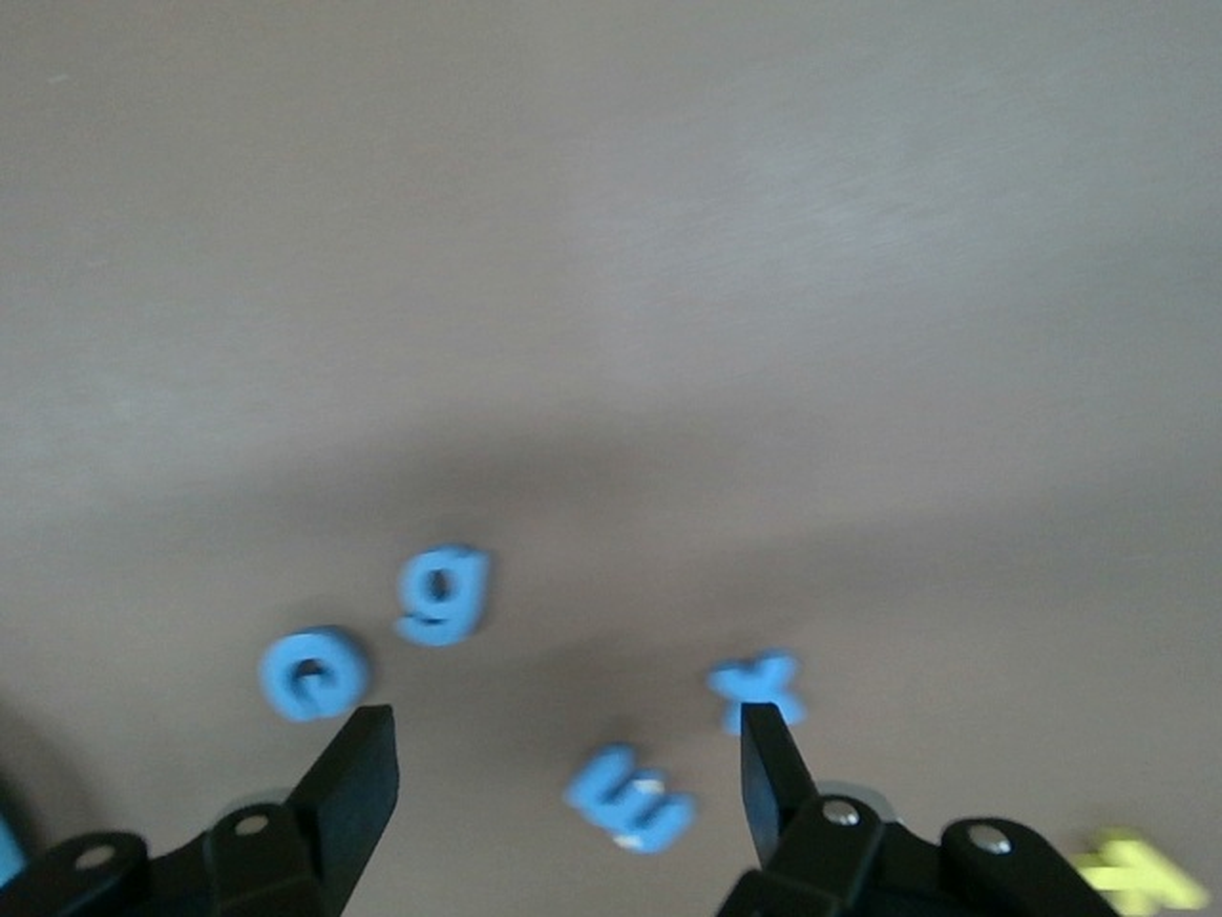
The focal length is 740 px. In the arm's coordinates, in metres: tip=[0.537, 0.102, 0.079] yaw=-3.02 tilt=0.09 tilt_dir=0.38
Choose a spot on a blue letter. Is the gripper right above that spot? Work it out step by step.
Blue letter: at (631, 797)
Spot straight below the gripper: (601, 606)
Error right in the image: about 0.010 m
Error up in the image: about -0.066 m
Image right, in the arm's axes = (cos(yaw), sin(yaw)) = (cos(-3.02), sin(-3.02)) = (-0.993, -0.121)
Image up, in the arm's axes = (-sin(yaw), cos(yaw)) = (0.121, -0.993)
Move = error right * image right + error up * image up = 0.010 * (-0.993, -0.121) + (-0.066) * (0.121, -0.993) = (-0.018, 0.064) m
Goal = tip + move = (0.537, 0.102) + (-0.018, 0.064) = (0.519, 0.166) m
Length of the move = sqrt((-0.018)^2 + 0.064^2) = 0.066 m
Lined up (within 0.02 m)? 0.066 >= 0.02, so no
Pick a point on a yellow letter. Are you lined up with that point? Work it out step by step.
Yellow letter: at (1133, 872)
Spot straight below the gripper: (601, 606)
Error right in the image: about 0.177 m
Error up in the image: about -0.090 m
Image right, in the arm's axes = (cos(yaw), sin(yaw)) = (cos(-3.02), sin(-3.02)) = (-0.993, -0.121)
Image up, in the arm's axes = (-sin(yaw), cos(yaw)) = (0.121, -0.993)
Move = error right * image right + error up * image up = 0.177 * (-0.993, -0.121) + (-0.090) * (0.121, -0.993) = (-0.187, 0.068) m
Goal = tip + move = (0.537, 0.102) + (-0.187, 0.068) = (0.350, 0.170) m
Length of the move = sqrt((-0.187)^2 + 0.068^2) = 0.199 m
Lined up (within 0.02 m)? 0.199 >= 0.02, so no
